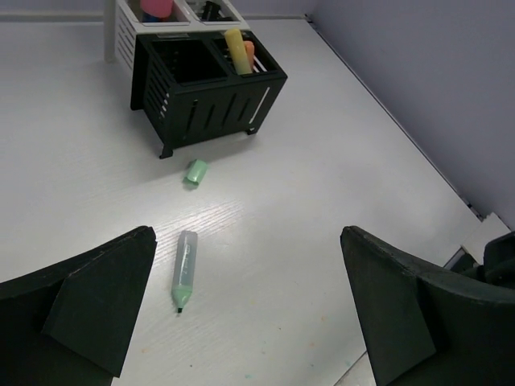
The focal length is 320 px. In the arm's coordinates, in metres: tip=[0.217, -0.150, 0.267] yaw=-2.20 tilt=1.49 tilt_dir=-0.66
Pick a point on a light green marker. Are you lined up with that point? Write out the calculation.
Light green marker: pixel (188, 239)
Where the gripper would land, going straight down: (169, 333)
Error right in the image ≈ 0.007 m
Error up in the image ≈ 0.118 m
Image right, in the arm's axes = (cos(yaw), sin(yaw)) = (cos(-2.20), sin(-2.20)) = (-0.589, -0.808)
Image up, in the arm's axes = (-sin(yaw), cos(yaw)) = (0.808, -0.589)
Move = error right · image right + error up · image up = 0.007 · (-0.589, -0.808) + 0.118 · (0.808, -0.589) = (0.091, -0.075) m
New position = tip + move = (0.217, -0.150) + (0.091, -0.075) = (0.308, -0.225) m
Distance to move = √(0.091² + (-0.075)²) = 0.118 m
Lined up (within 0.02 m)? 0.118 ≥ 0.02, so no
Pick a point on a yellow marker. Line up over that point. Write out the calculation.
Yellow marker: pixel (233, 35)
Where the gripper would land, going straight down: (169, 333)
Error right in the image ≈ 0.010 m
Error up in the image ≈ 0.370 m
Image right, in the arm's axes = (cos(yaw), sin(yaw)) = (cos(-2.20), sin(-2.20)) = (-0.589, -0.808)
Image up, in the arm's axes = (-sin(yaw), cos(yaw)) = (0.808, -0.589)
Move = error right · image right + error up · image up = 0.010 · (-0.589, -0.808) + 0.370 · (0.808, -0.589) = (0.293, -0.226) m
New position = tip + move = (0.217, -0.150) + (0.293, -0.226) = (0.510, -0.376) m
Distance to move = √(0.293² + (-0.226)²) = 0.370 m
Lined up before moving (within 0.02 m)? 0.370 ≥ 0.02, so no
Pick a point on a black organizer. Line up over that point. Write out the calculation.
Black organizer: pixel (190, 92)
Where the gripper would land, going straight down: (169, 333)
Error right in the image ≈ -0.032 m (measured parallel to the ground, though from here the point appears right of the landing spot)
Error up in the image ≈ 0.245 m
Image right, in the arm's axes = (cos(yaw), sin(yaw)) = (cos(-2.20), sin(-2.20)) = (-0.589, -0.808)
Image up, in the arm's axes = (-sin(yaw), cos(yaw)) = (0.808, -0.589)
Move = error right · image right + error up · image up = -0.032 · (-0.589, -0.808) + 0.245 · (0.808, -0.589) = (0.217, -0.118) m
New position = tip + move = (0.217, -0.150) + (0.217, -0.118) = (0.434, -0.268) m
Distance to move = √(0.217² + (-0.118)²) = 0.247 m
Lined up before moving (within 0.02 m)? 0.247 ≥ 0.02, so no
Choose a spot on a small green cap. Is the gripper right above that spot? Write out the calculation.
Small green cap: pixel (197, 170)
Where the gripper would land, going straight down: (169, 333)
Error right in the image ≈ 0.004 m
Error up in the image ≈ 0.221 m
Image right, in the arm's axes = (cos(yaw), sin(yaw)) = (cos(-2.20), sin(-2.20)) = (-0.589, -0.808)
Image up, in the arm's axes = (-sin(yaw), cos(yaw)) = (0.808, -0.589)
Move = error right · image right + error up · image up = 0.004 · (-0.589, -0.808) + 0.221 · (0.808, -0.589) = (0.176, -0.133) m
New position = tip + move = (0.217, -0.150) + (0.176, -0.133) = (0.393, -0.283) m
Distance to move = √(0.176² + (-0.133)²) = 0.221 m
Lined up (within 0.02 m)? 0.221 ≥ 0.02, so no
